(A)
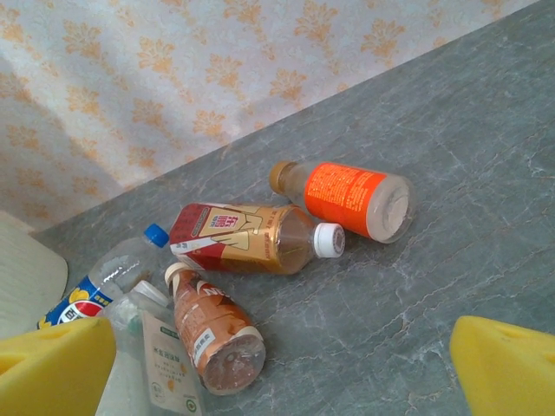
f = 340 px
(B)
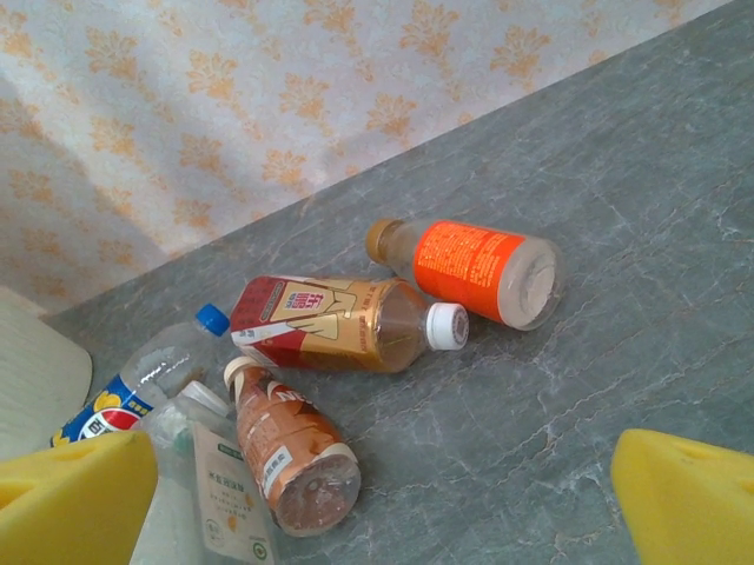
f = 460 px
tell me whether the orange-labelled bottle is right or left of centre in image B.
Right.
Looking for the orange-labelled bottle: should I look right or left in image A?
Right.
